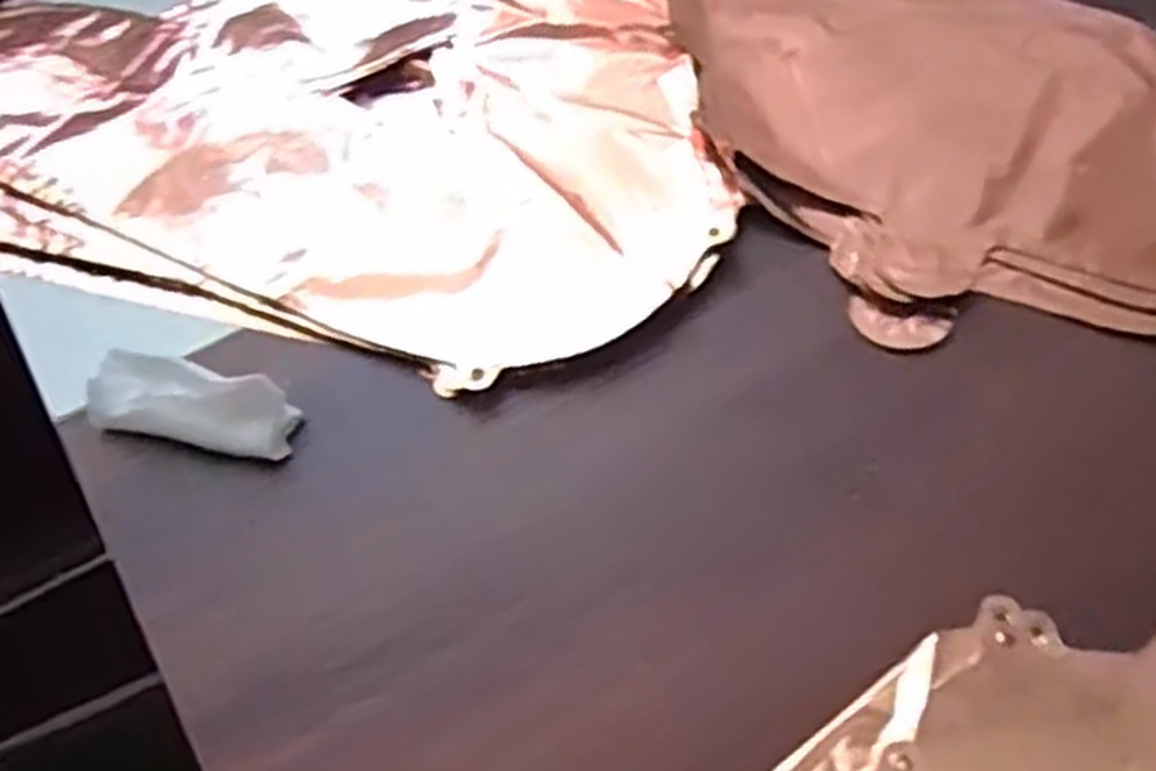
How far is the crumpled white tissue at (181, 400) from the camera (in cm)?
41.0
